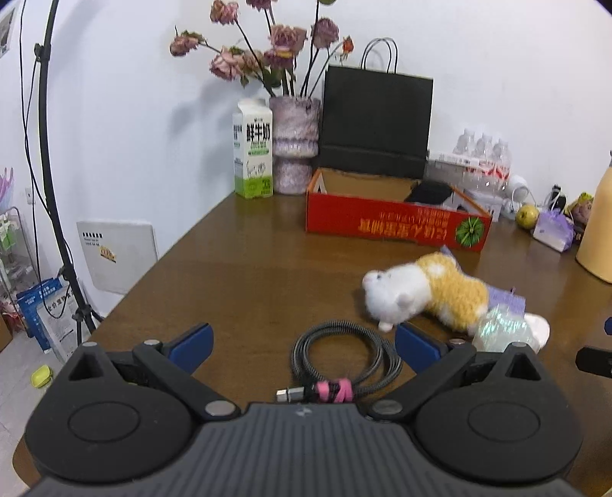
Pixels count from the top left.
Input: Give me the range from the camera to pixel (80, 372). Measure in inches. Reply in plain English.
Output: About 2.6 inches.
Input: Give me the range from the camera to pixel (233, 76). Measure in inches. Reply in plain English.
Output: About 18.8 inches.
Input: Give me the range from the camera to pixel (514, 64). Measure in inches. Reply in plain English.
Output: About 20.9 inches.
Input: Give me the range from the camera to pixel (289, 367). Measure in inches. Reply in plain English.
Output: About 8.9 inches.
